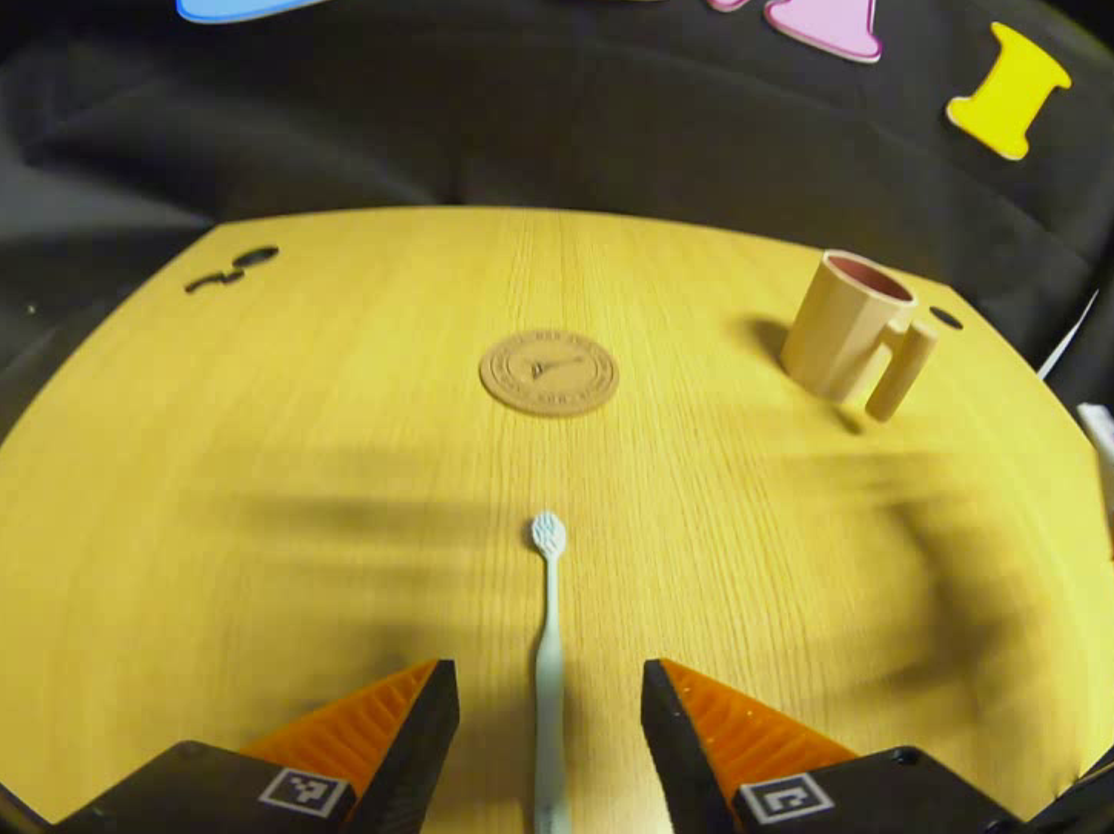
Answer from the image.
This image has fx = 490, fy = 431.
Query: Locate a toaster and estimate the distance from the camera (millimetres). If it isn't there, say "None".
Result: None
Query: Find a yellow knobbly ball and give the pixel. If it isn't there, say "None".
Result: None
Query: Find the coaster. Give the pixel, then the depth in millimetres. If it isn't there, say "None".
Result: (547, 372), 304 millimeters
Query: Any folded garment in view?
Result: No.
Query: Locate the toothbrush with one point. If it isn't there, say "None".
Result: (549, 687)
